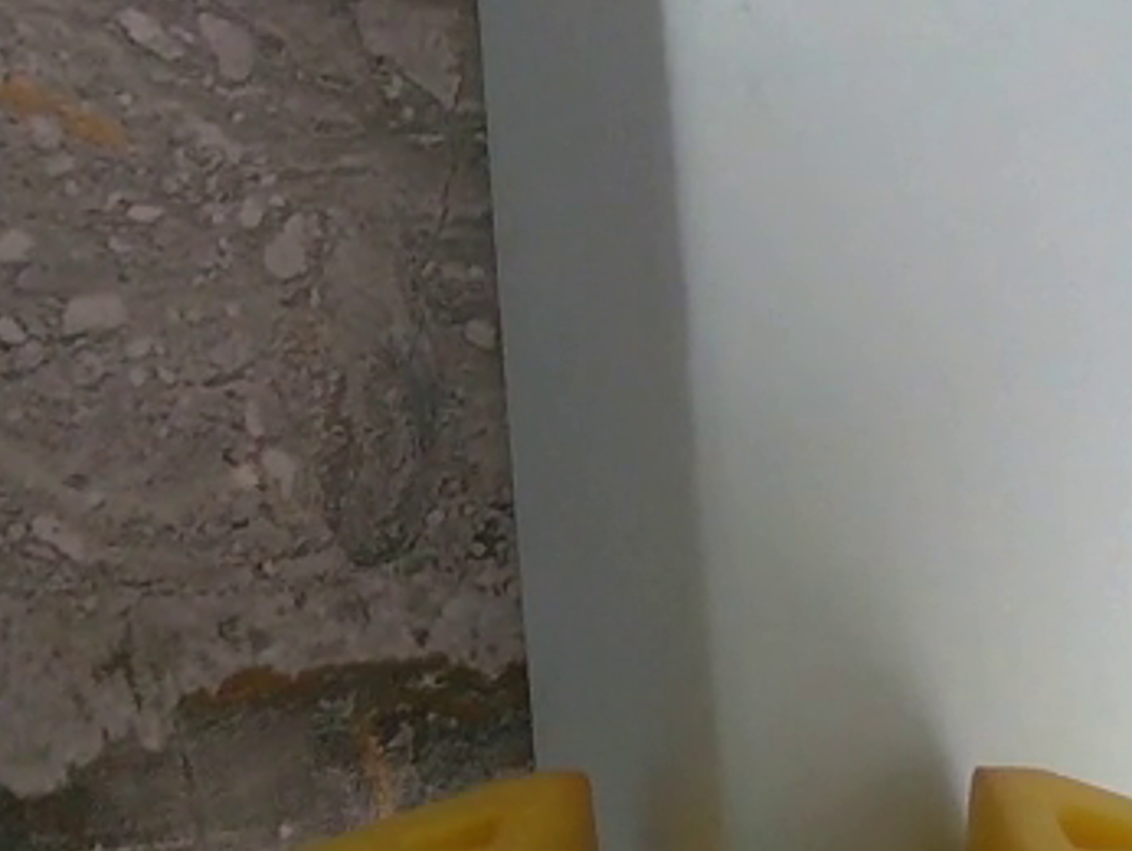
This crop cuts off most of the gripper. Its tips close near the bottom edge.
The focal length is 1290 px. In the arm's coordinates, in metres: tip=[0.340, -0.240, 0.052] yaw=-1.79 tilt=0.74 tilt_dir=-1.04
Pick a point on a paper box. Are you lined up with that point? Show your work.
Paper box: at (1074, 171)
Spot straight below the gripper: (776, 845)
Offset right in the image ≈ 0.024 m
Offset up in the image ≈ 0.049 m
Image right, in the arm's axes = (cos(yaw), sin(yaw)) = (cos(-1.79), sin(-1.79)) = (-0.217, -0.976)
Image up, in the arm's axes = (-sin(yaw), cos(yaw)) = (0.976, -0.217)
Move = offset right · image right + offset up · image up = 0.024 · (-0.217, -0.976) + 0.049 · (0.976, -0.217) = (0.043, -0.034) m
Goal = tip + move = (0.340, -0.240) + (0.043, -0.034) = (0.383, -0.274) m
Length of the move = √(0.043² + (-0.034)²) = 0.055 m
Lined up (within 0.02 m)? 0.055 ≥ 0.02, so no
